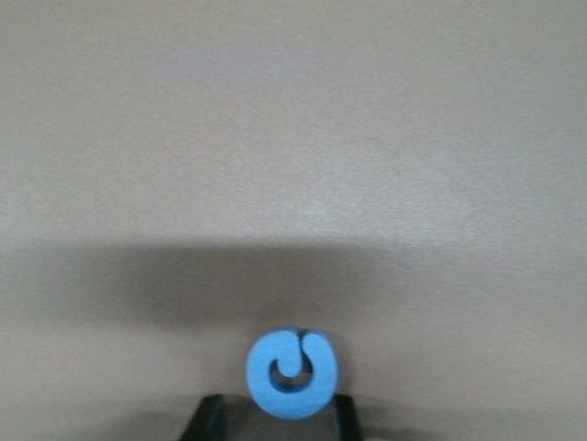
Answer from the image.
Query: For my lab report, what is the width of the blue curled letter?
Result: approximately 3.0 cm
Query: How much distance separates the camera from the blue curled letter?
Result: approximately 14.5 cm
